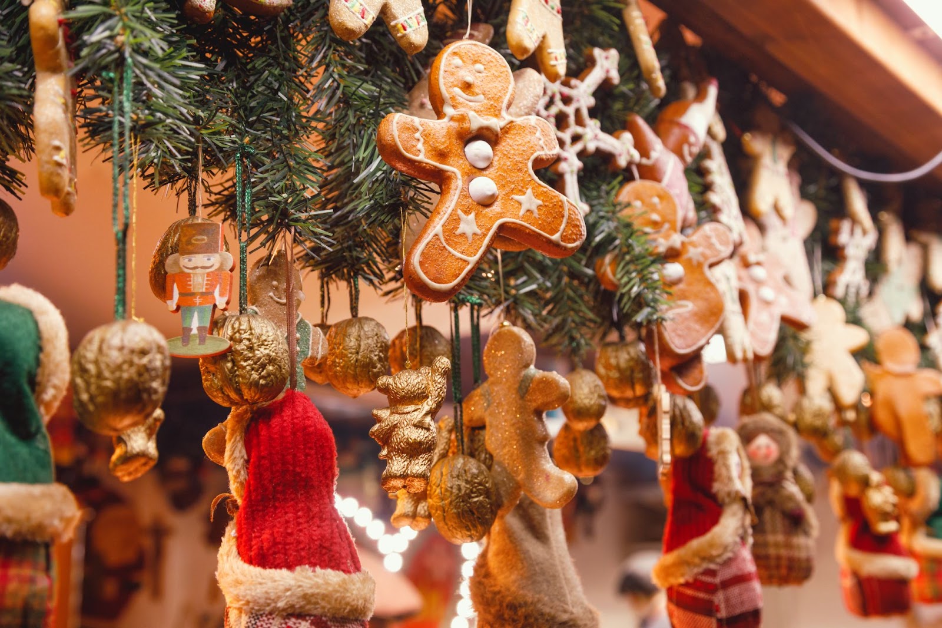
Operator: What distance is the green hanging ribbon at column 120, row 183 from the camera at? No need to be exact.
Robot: About 44cm.
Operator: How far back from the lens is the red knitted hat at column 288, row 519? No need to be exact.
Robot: About 48cm.
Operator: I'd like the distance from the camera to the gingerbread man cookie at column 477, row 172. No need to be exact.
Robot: About 51cm.
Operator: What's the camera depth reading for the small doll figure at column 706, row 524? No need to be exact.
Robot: About 66cm.
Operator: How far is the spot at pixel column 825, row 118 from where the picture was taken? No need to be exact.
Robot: About 89cm.
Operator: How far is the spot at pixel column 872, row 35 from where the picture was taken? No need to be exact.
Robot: About 76cm.
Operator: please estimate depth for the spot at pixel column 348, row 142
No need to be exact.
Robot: About 55cm.
